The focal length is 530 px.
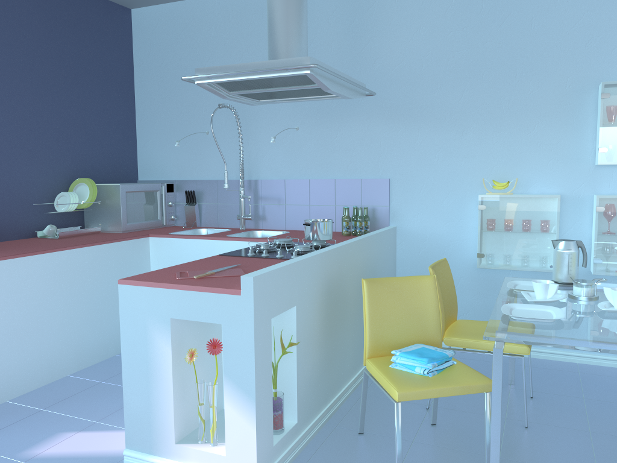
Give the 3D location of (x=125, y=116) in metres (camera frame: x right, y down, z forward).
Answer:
(-1.48, -0.92, 4.30)

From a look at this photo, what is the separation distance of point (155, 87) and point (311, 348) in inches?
113

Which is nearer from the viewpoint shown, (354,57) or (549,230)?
(549,230)

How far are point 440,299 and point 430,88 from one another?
5.06 feet

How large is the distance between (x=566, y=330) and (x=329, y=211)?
2100 mm

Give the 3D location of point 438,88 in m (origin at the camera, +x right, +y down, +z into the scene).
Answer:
(0.84, -0.92, 3.43)

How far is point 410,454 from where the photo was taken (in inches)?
86.6

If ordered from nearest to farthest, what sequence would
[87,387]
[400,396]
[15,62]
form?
[400,396]
[87,387]
[15,62]

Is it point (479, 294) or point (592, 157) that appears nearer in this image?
point (592, 157)

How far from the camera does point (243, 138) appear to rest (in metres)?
4.03

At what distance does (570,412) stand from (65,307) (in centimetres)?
275

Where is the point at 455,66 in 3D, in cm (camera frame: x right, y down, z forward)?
(93, -104, 337)

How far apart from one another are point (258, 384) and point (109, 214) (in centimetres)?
239

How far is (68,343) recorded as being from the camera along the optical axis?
311cm

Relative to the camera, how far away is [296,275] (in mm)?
2152

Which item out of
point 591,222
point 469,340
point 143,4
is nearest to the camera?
point 469,340

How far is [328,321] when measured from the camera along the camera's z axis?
250 cm

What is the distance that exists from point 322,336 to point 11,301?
1.64 meters

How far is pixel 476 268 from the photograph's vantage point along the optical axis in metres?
3.44

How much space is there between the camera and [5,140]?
335 centimetres

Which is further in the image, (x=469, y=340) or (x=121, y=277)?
(x=121, y=277)

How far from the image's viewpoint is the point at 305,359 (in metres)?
2.27

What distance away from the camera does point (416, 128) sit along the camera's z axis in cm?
351
